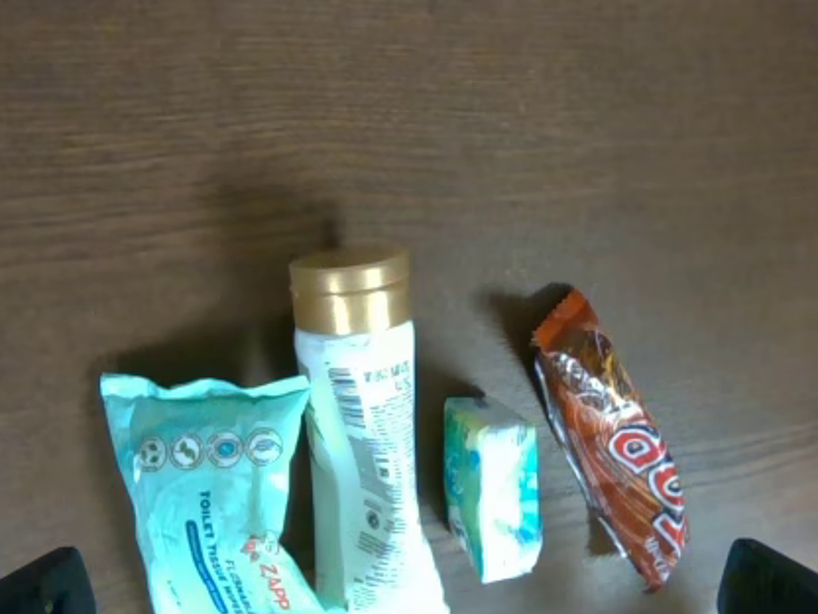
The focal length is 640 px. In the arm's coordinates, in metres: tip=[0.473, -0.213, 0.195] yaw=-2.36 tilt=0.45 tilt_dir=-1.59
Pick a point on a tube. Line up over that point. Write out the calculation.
Tube: at (364, 473)
Spot straight below the gripper: (257, 365)
Gap right in the image ≈ 0.038 m
Gap up in the image ≈ -0.040 m
Image right, in the arm's axes = (cos(yaw), sin(yaw)) = (cos(-2.36), sin(-2.36)) = (-0.710, -0.704)
Image up, in the arm's axes = (-sin(yaw), cos(yaw)) = (0.704, -0.710)
Move = gap right × image right + gap up × image up = 0.038 × (-0.710, -0.704) + (-0.040) × (0.704, -0.710) = (-0.055, 0.002) m
New position = tip + move = (0.473, -0.213) + (-0.055, 0.002) = (0.418, -0.211) m
Distance to move = √((-0.055)² + 0.002²) = 0.055 m
Already lined up (within 0.02 m)? 0.055 ≥ 0.02, so no
